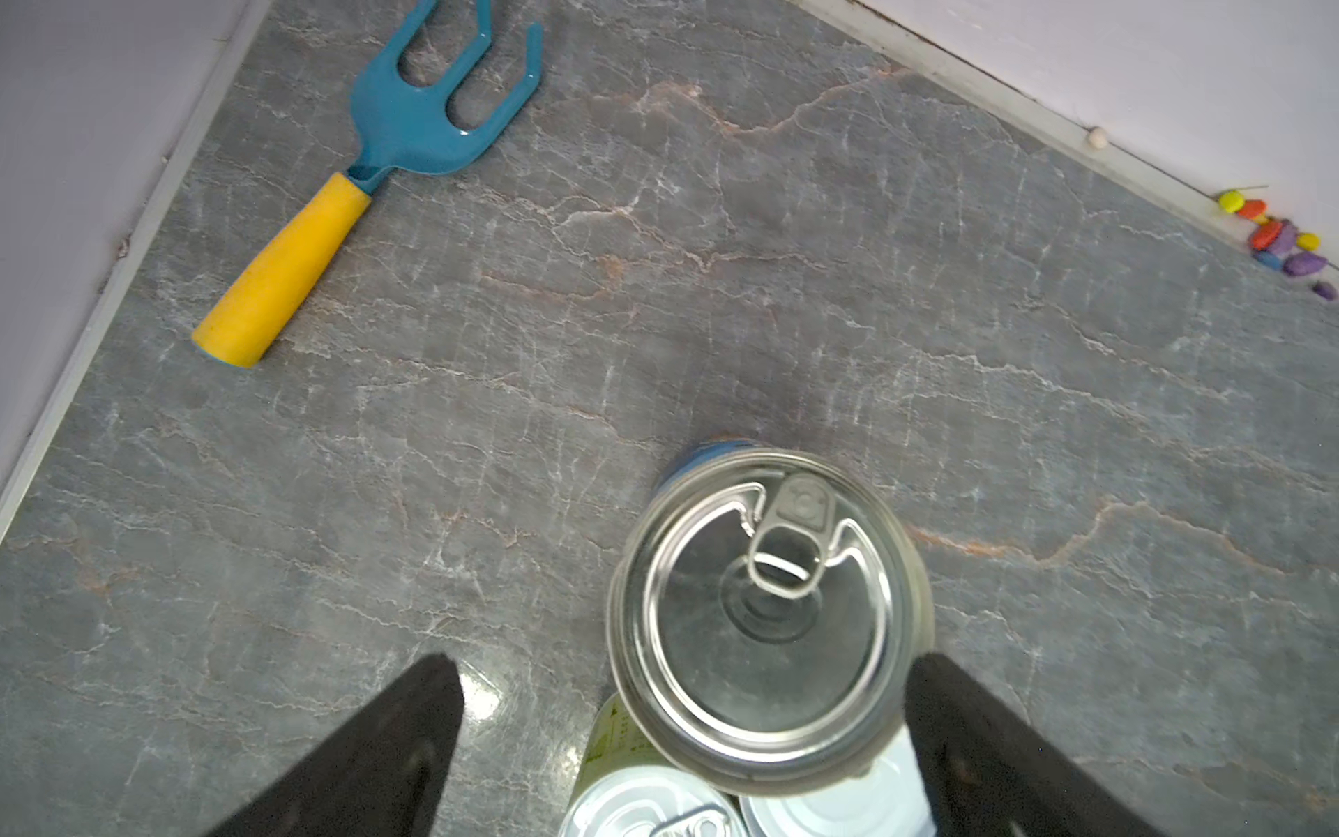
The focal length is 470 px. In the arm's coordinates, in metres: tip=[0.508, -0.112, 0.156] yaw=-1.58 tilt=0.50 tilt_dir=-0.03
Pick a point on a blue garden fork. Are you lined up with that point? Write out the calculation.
Blue garden fork: pixel (411, 137)
Spot straight below the gripper: (673, 615)
Gap right in the picture ≈ -0.129 m
Gap up in the picture ≈ 0.184 m
Picture right, in the arm's axes = (cos(yaw), sin(yaw)) = (cos(-1.58), sin(-1.58)) = (-0.009, -1.000)
Picture up, in the arm's axes = (-sin(yaw), cos(yaw)) = (1.000, -0.009)
Move = gap right × picture right + gap up × picture up = -0.129 × (-0.009, -1.000) + 0.184 × (1.000, -0.009) = (0.185, 0.127) m
Target = tip + move = (0.508, -0.112) + (0.185, 0.127) = (0.693, 0.015) m
Length of the move = √(0.185² + 0.127²) = 0.224 m
Lined up (within 0.02 m)? 0.224 ≥ 0.02, so no
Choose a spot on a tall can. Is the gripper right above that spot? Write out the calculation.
Tall can: pixel (769, 623)
Spot straight below the gripper: (673, 615)
Gap right in the picture ≈ 0.026 m
Gap up in the picture ≈ -0.002 m
Picture right, in the arm's axes = (cos(yaw), sin(yaw)) = (cos(-1.58), sin(-1.58)) = (-0.009, -1.000)
Picture up, in the arm's axes = (-sin(yaw), cos(yaw)) = (1.000, -0.009)
Move = gap right × picture right + gap up × picture up = 0.026 × (-0.009, -1.000) + (-0.002) × (1.000, -0.009) = (-0.002, -0.026) m
Target = tip + move = (0.508, -0.112) + (-0.002, -0.026) = (0.506, -0.138) m
Length of the move = √((-0.002)² + (-0.026)²) = 0.026 m
Lined up (within 0.02 m)? 0.026 ≥ 0.02, so no
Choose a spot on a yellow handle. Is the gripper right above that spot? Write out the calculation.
Yellow handle: pixel (239, 329)
Spot straight below the gripper: (673, 615)
Gap right in the picture ≈ -0.204 m
Gap up in the picture ≈ 0.092 m
Picture right, in the arm's axes = (cos(yaw), sin(yaw)) = (cos(-1.58), sin(-1.58)) = (-0.009, -1.000)
Picture up, in the arm's axes = (-sin(yaw), cos(yaw)) = (1.000, -0.009)
Move = gap right × picture right + gap up × picture up = -0.204 × (-0.009, -1.000) + 0.092 × (1.000, -0.009) = (0.094, 0.203) m
Target = tip + move = (0.508, -0.112) + (0.094, 0.203) = (0.602, 0.091) m
Length of the move = √(0.094² + 0.203²) = 0.224 m
Lined up (within 0.02 m)? 0.224 ≥ 0.02, so no
